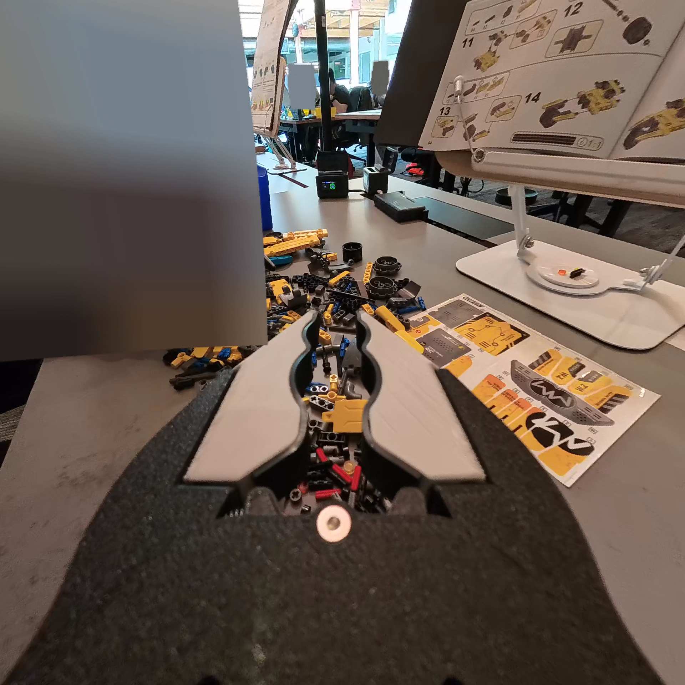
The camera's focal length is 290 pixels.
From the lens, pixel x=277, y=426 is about 3.0 in away.
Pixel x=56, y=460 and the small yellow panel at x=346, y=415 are 8.5 in apart.
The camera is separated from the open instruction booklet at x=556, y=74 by 9.2 in.
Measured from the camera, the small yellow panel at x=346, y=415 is 8.3 in away.
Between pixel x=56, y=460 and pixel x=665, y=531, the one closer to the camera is pixel x=665, y=531.
